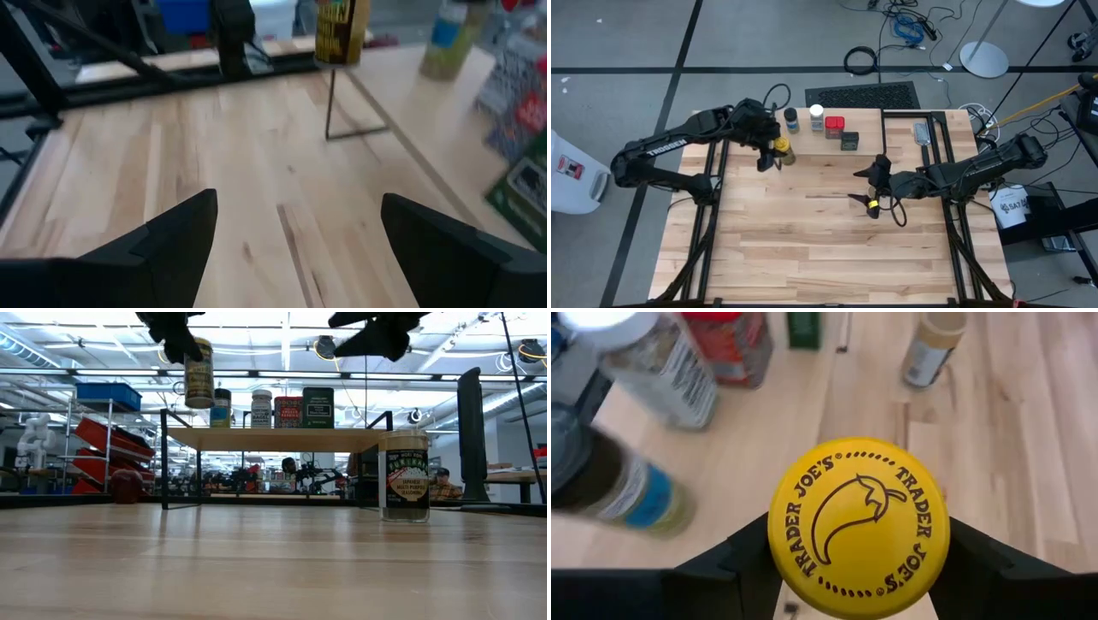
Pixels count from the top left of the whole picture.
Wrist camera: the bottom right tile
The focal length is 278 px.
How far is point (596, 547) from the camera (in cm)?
20.0
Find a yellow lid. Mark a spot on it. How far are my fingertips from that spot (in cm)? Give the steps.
Where the fingertips would meet: pixel (852, 517), depth ~ 11.0 cm
Yellow lid: pixel (859, 522), depth ~ 7.0 cm
Forward = object depth - fingertip depth = 7.0 - 11.0 = -4.0 cm
Right of the fingertips ~ -0.2 cm
Down from the fingertips ~ -0.6 cm
Distance = sqrt(forward**2 + right**2 + down**2) = sqrt((-4.0)**2 + (-0.2)**2 + (-0.6)**2) = 4.0 cm
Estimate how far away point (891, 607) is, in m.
0.065
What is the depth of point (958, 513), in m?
0.366
